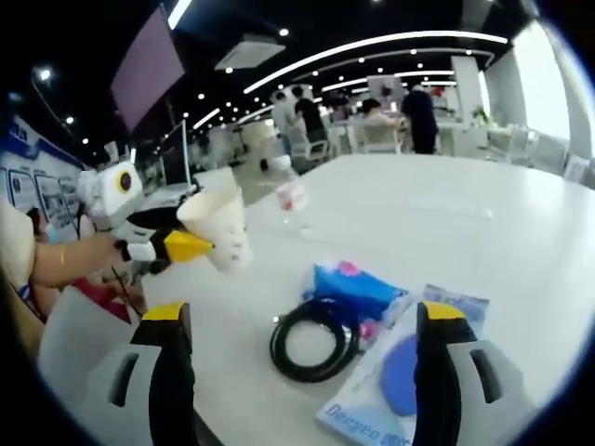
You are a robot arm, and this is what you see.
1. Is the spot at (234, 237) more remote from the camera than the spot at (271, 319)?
no
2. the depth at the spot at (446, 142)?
7.0 ft
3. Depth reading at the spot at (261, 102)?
15.4 ft
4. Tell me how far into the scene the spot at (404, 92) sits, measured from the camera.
8.0 ft
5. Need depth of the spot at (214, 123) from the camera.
15.3 ft
